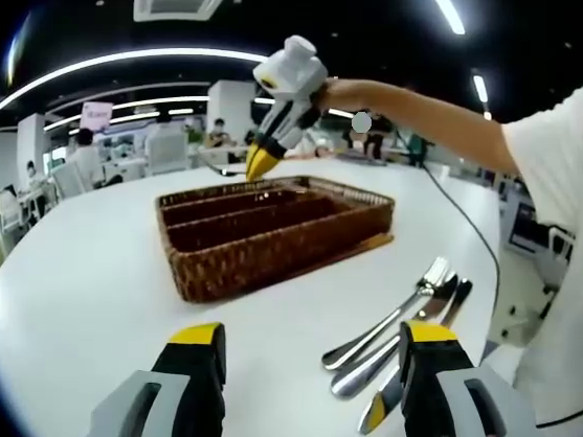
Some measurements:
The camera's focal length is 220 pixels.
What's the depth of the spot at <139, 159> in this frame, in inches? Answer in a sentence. The spot at <139, 159> has a depth from the camera of 82.7 inches.
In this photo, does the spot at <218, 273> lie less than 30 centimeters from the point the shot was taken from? Yep.
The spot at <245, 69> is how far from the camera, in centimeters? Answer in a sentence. The spot at <245, 69> sits 379.3 centimeters from the camera.
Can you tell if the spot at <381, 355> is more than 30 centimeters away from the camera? Nope.
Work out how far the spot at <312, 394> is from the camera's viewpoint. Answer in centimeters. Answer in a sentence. The distance from the camera to the spot at <312, 394> is 10.7 centimeters.
